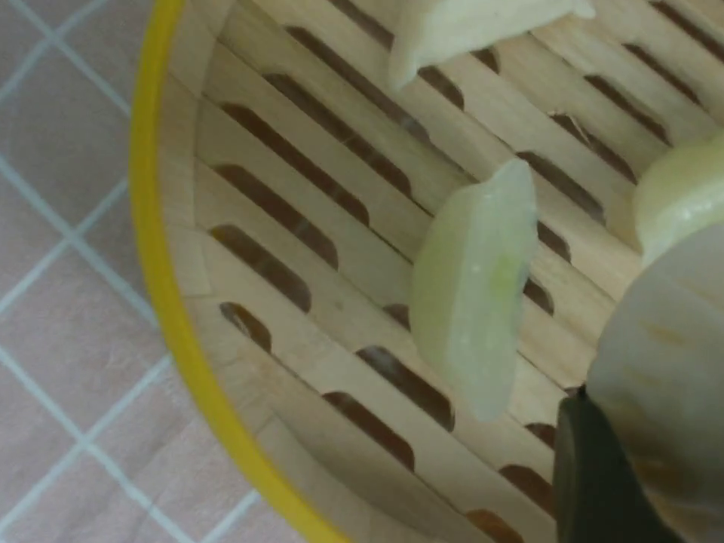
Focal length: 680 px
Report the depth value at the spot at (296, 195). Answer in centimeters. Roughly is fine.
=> Roughly 19 cm from the viewpoint.
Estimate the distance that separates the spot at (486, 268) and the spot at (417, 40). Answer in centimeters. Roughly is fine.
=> Roughly 6 cm in a straight line.
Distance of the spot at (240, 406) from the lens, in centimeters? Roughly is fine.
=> 18 cm or so.
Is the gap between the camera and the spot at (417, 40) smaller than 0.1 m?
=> no
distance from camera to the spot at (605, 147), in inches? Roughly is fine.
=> That's 7 in.
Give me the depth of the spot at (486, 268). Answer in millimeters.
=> Depth: 166 mm.
